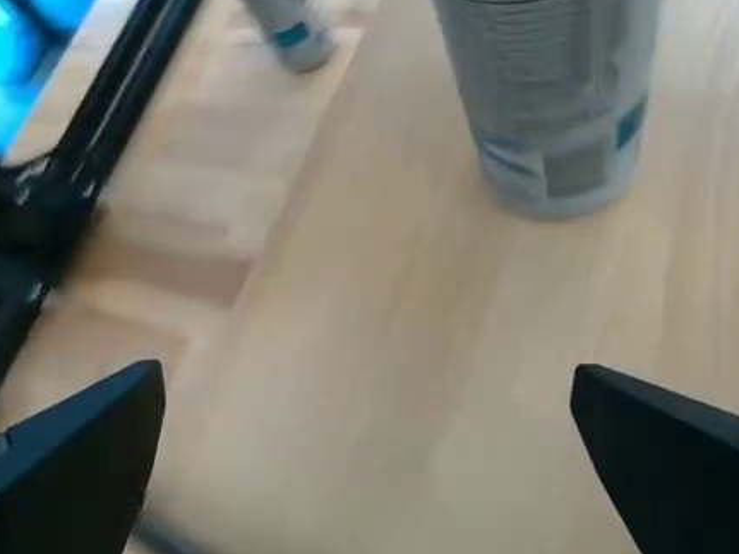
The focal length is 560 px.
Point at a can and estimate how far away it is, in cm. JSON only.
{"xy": [549, 38], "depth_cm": 14.2}
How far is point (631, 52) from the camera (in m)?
0.148
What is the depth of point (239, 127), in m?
0.508
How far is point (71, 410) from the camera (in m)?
0.080
